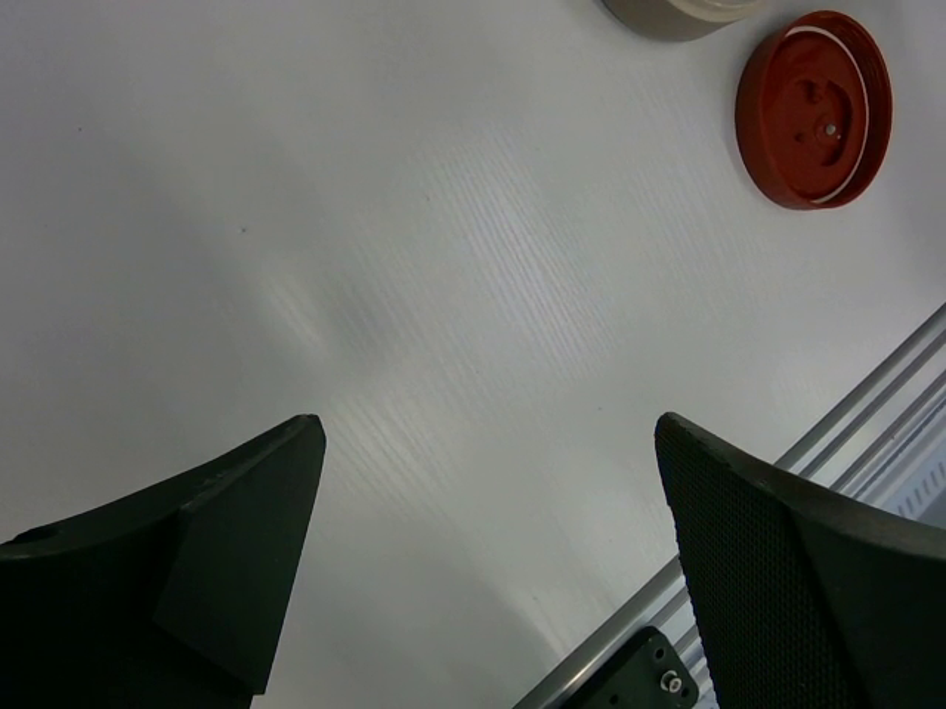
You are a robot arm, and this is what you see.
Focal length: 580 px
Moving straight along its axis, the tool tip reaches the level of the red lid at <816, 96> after 28.0 cm.
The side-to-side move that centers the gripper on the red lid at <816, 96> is 21.0 cm right.
